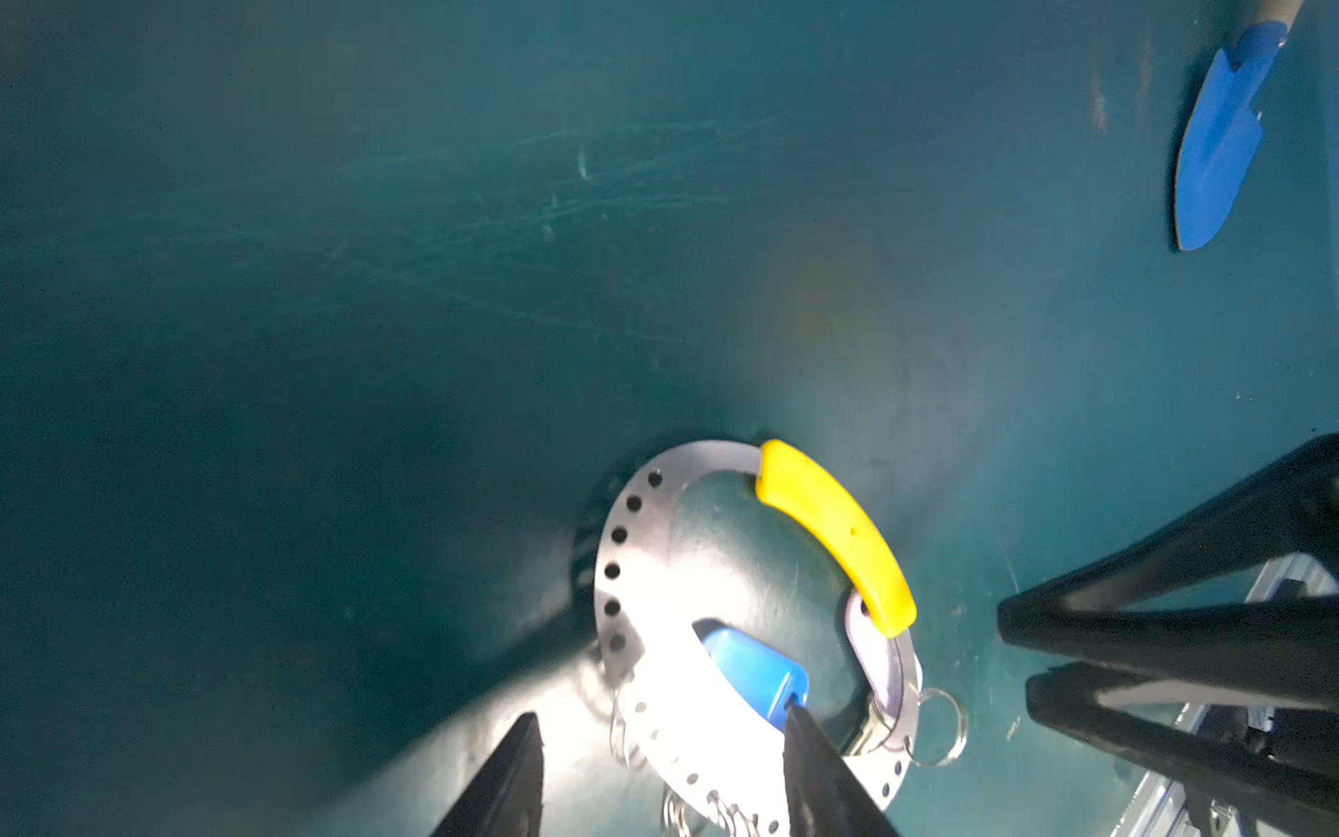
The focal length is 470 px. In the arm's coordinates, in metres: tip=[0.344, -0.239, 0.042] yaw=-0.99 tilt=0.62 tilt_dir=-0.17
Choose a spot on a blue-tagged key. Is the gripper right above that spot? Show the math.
Blue-tagged key: pixel (764, 675)
Going straight down, the gripper lands at: (624, 666)
Gap right in the picture ≈ 0.042 m
Gap up in the picture ≈ -0.012 m
Picture right, in the arm's axes = (cos(yaw), sin(yaw)) = (cos(-0.99), sin(-0.99)) = (0.549, -0.836)
Picture up, in the arm's axes = (-sin(yaw), cos(yaw)) = (0.836, 0.549)
Move = gap right × picture right + gap up × picture up = 0.042 × (0.549, -0.836) + (-0.012) × (0.836, 0.549) = (0.013, -0.042) m
Goal = tip + move = (0.344, -0.239) + (0.013, -0.042) = (0.357, -0.281) m
Distance to move = √(0.013² + (-0.042)²) = 0.044 m
Lined up (within 0.02 m)? 0.044 ≥ 0.02, so no
